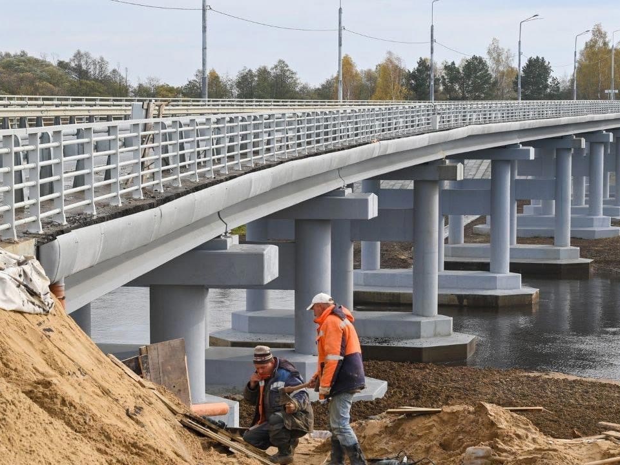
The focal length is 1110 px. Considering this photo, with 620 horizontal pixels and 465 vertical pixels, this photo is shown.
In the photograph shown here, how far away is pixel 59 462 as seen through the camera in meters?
6.04

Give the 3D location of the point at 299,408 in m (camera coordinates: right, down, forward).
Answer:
(-0.10, 1.60, 10.13)

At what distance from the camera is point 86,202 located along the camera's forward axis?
991cm

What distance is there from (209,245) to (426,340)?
13.3 m

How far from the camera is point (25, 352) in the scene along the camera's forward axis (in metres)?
6.82

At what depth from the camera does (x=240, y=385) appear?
20761 millimetres

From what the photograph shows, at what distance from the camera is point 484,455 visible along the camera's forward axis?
35.6 feet

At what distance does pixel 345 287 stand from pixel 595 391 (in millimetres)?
7521

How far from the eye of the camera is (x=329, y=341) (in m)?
9.69

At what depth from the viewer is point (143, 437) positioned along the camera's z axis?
22.9ft

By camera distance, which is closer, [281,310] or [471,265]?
[281,310]

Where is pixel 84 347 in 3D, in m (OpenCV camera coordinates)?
(-1.56, 0.79, 7.72)

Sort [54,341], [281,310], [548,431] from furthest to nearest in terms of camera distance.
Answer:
1. [281,310]
2. [548,431]
3. [54,341]

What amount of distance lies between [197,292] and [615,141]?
56866 mm

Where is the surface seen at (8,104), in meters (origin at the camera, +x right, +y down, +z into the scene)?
(-10.28, -4.34, 37.99)

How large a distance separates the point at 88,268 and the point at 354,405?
10.6 meters

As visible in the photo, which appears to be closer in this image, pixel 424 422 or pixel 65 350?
pixel 65 350

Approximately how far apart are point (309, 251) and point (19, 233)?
14.0 metres

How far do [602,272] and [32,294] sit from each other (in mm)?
40139

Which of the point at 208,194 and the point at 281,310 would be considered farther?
the point at 281,310

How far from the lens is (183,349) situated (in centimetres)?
1002

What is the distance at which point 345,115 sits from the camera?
23.4 metres

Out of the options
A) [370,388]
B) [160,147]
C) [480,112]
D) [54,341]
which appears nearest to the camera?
[54,341]
